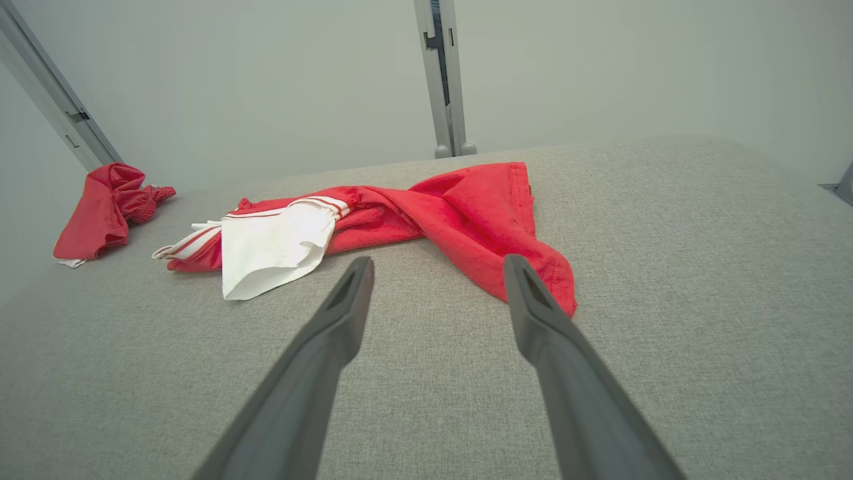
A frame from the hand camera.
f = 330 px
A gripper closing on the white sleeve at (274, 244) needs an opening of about 0.115 m.
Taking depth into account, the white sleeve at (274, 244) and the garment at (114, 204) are 0.332 m apart.
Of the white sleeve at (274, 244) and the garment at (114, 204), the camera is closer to the white sleeve.
